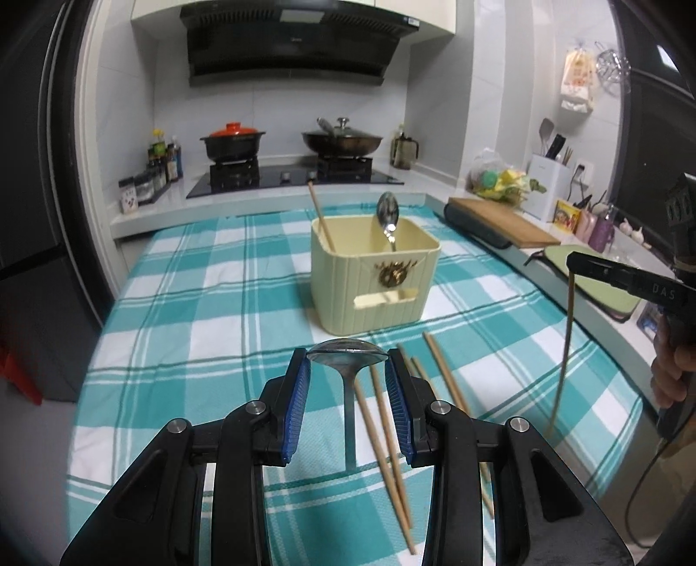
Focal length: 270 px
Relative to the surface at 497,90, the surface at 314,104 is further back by 29 cm.
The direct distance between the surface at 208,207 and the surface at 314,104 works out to 80 cm.
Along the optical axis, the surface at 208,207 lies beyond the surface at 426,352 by 30 cm.
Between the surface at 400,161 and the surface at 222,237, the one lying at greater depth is the surface at 400,161.
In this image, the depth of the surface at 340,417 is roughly 27 cm.
